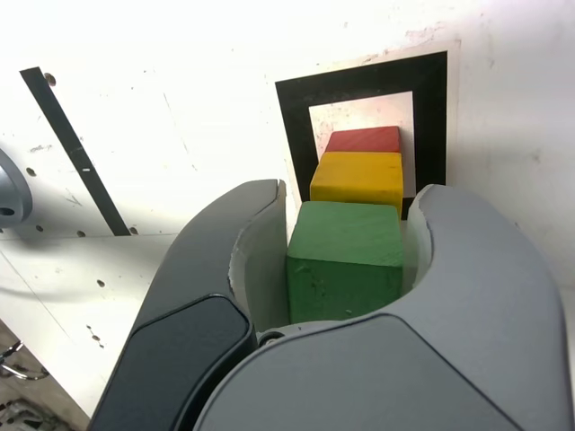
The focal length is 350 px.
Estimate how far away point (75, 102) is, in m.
0.260
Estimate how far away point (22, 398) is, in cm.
256.1
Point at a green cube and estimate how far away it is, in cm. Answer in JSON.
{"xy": [344, 250], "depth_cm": 12.1}
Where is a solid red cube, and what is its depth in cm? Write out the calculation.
Pixel: (375, 139)
Edges: (330, 139), (399, 139)
Span in the image = 399 − 330 = 69 px
Real span ≈ 4.0 cm
Distance from the camera = focal length × real span ÷ span in the image = 350 × 4.0 ÷ 69 = 20.3 cm
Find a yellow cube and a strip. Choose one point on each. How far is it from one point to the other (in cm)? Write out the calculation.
Yellow cube: at (348, 177), depth ≈ 16.2 cm
Strip: at (34, 80), depth ≈ 25.7 cm
Difference in the image plane ≈ 23.0 cm
Depth difference = 25.7 − 16.2 = 9.5 cm
Straight-line distance = √(difference in the image plane² + depth difference²) = √(23.0² + 9.5²) = 24.9 cm
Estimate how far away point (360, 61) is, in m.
0.198
